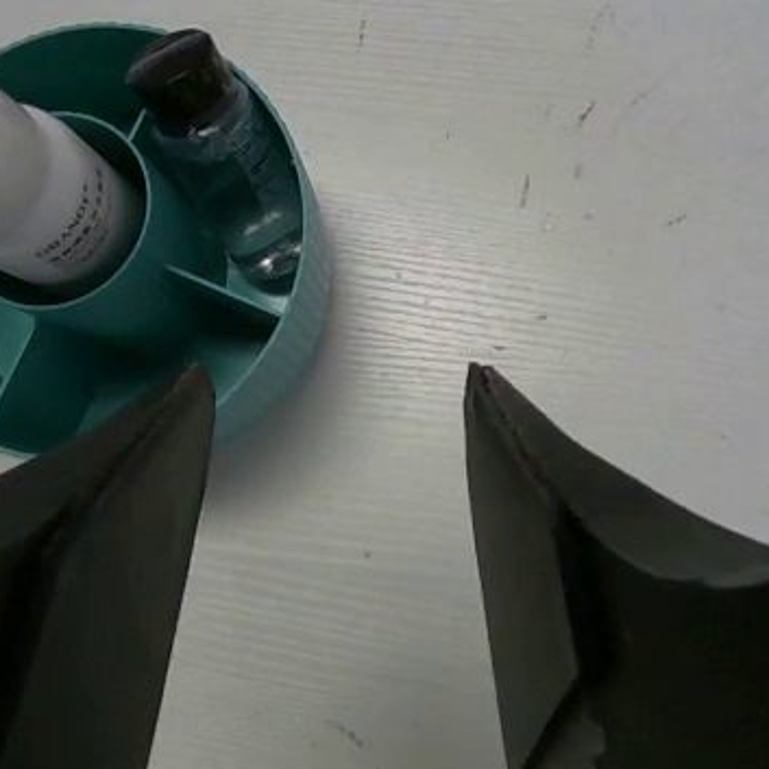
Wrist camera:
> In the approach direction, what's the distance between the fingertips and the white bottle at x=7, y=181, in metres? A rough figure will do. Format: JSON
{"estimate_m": 0.07}
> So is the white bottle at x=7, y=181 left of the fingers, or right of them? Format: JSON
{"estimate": "left"}
